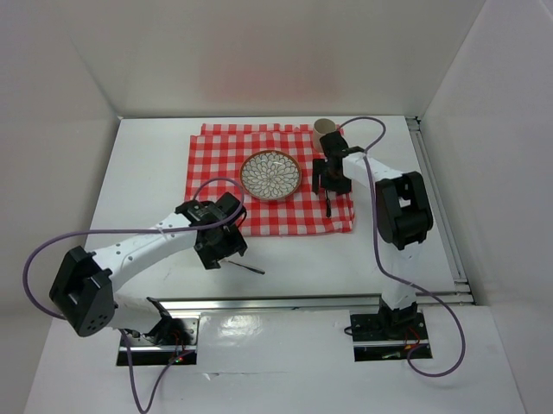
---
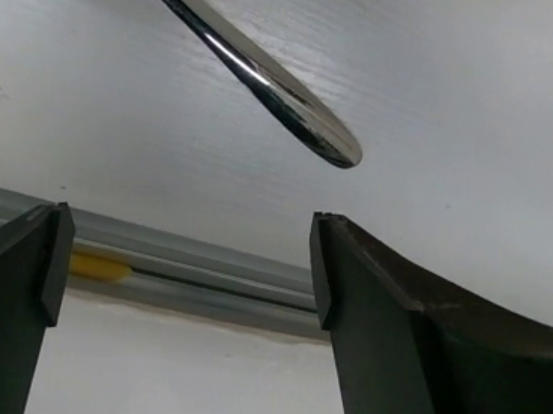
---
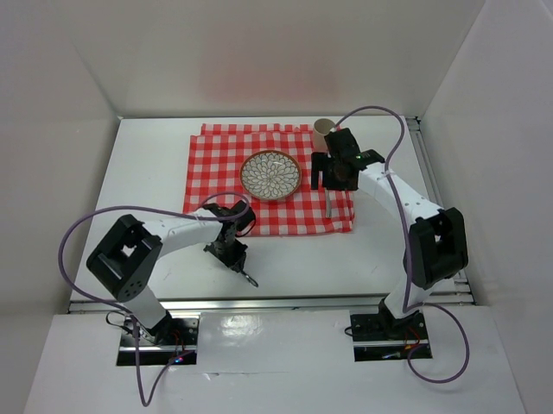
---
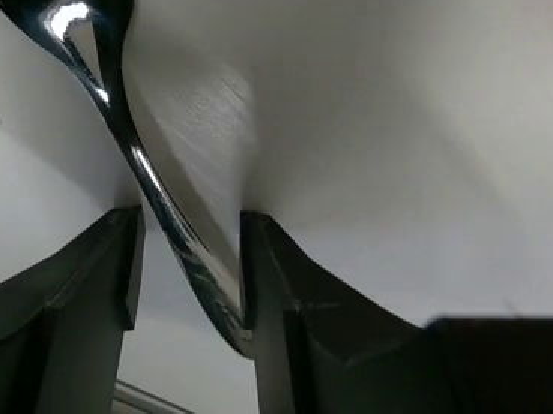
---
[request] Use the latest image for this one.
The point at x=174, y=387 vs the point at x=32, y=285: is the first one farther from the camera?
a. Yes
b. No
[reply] a. Yes
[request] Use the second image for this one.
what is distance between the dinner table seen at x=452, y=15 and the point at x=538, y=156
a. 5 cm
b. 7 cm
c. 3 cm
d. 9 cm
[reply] d. 9 cm
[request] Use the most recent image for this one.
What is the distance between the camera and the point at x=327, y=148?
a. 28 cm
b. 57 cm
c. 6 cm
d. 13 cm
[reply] d. 13 cm
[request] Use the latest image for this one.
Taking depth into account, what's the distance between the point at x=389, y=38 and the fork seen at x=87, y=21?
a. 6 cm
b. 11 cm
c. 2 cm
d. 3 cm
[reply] a. 6 cm
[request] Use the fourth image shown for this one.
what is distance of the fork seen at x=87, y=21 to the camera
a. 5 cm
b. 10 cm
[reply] b. 10 cm
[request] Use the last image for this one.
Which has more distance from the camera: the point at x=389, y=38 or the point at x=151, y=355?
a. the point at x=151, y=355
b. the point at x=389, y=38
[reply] a. the point at x=151, y=355
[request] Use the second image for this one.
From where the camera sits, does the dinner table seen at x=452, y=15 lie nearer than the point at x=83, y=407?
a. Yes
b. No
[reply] a. Yes
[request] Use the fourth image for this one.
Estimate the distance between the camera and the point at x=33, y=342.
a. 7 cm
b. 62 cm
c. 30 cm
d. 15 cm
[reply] a. 7 cm
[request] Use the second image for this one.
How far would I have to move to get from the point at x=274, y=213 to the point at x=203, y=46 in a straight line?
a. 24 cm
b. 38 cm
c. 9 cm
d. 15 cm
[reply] c. 9 cm
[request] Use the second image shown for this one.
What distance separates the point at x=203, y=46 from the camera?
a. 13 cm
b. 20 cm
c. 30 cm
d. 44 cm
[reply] b. 20 cm
